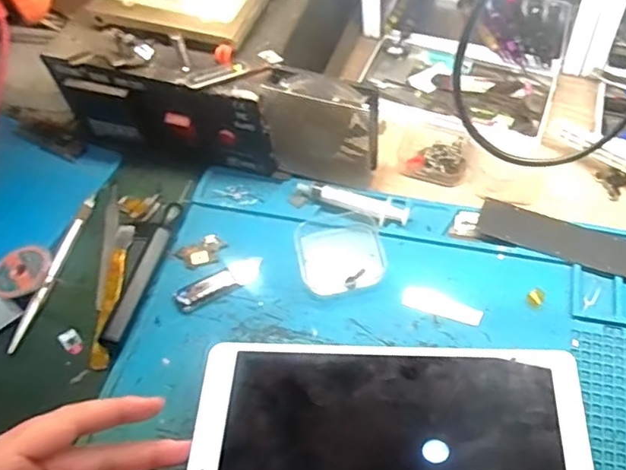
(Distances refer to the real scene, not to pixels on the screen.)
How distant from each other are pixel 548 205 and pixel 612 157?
6.6 centimetres

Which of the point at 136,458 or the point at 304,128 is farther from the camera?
the point at 304,128

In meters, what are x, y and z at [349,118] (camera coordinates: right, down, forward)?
(0.030, -0.088, 0.449)

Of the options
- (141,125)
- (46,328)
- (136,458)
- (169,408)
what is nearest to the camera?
(136,458)

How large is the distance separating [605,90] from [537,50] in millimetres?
77

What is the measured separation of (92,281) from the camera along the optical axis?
17.97 inches

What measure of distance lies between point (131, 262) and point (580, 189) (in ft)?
1.213

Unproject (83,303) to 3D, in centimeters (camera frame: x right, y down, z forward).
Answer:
(-16.3, 5.3, 44.4)

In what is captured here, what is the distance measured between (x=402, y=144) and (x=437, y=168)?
4.6 cm

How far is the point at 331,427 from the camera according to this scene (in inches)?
13.59

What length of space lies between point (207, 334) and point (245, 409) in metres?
0.075

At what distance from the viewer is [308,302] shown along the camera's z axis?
419mm

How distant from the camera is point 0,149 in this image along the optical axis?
547 millimetres

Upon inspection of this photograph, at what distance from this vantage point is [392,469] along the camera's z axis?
32.5cm

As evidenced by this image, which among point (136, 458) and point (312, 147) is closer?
point (136, 458)

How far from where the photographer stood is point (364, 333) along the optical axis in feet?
1.311

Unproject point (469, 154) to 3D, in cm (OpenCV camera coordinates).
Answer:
(13.4, -6.8, 47.6)

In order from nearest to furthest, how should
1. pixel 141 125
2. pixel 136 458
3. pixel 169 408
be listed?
1. pixel 136 458
2. pixel 169 408
3. pixel 141 125

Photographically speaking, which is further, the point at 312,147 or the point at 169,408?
the point at 312,147

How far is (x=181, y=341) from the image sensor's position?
1.350 ft

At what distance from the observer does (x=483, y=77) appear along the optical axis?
0.554 metres

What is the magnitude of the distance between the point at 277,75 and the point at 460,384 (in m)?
0.261

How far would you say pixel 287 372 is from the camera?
370mm
